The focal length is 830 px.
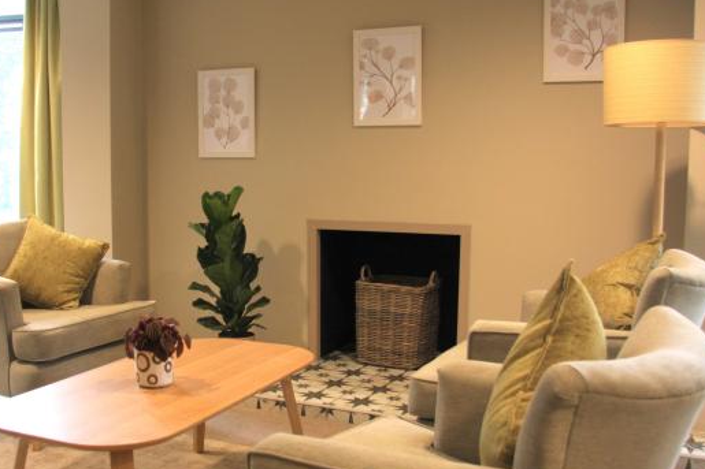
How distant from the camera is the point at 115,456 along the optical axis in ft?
7.15

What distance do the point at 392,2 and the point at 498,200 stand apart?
3.92 feet

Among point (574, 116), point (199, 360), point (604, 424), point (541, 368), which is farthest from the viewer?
point (574, 116)

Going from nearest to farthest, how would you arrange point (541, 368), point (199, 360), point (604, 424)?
point (604, 424), point (541, 368), point (199, 360)

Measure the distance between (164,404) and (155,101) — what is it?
294 cm

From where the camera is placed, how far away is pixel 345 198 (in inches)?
182

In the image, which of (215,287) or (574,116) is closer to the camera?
(574,116)

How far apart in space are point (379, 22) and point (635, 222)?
166 cm

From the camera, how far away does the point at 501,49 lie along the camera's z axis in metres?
4.25

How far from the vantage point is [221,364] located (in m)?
3.06

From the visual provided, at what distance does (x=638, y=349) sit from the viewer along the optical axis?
5.12 feet

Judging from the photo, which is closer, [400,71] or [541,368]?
[541,368]

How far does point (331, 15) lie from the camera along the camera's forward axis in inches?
180

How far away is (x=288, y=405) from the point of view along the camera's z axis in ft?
10.9

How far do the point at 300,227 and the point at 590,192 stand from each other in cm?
158

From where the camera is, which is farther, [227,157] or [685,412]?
[227,157]

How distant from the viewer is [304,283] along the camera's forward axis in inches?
187

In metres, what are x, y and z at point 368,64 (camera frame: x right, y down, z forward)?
(0.08, -0.91, 4.49)

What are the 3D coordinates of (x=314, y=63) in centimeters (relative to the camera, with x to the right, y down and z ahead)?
(-22, -95, 464)

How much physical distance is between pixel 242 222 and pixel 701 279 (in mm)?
2879

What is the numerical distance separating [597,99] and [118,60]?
2.66 m

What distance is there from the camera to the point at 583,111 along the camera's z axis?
4129 mm

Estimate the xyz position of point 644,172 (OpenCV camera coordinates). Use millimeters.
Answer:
(1366, -288, 4045)
